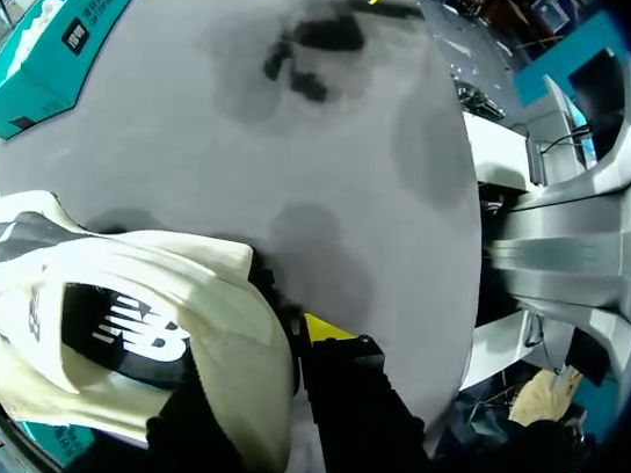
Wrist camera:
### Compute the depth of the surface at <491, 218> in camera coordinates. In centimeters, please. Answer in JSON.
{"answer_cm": 60.2}

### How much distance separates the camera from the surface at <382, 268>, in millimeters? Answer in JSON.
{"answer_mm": 267}

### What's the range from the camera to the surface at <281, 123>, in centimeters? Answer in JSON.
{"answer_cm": 25.2}

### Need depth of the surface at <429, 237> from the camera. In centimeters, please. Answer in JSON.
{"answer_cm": 27.9}

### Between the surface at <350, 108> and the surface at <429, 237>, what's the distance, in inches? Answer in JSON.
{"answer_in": 7.2}

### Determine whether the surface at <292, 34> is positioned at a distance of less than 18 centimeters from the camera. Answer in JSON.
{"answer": false}

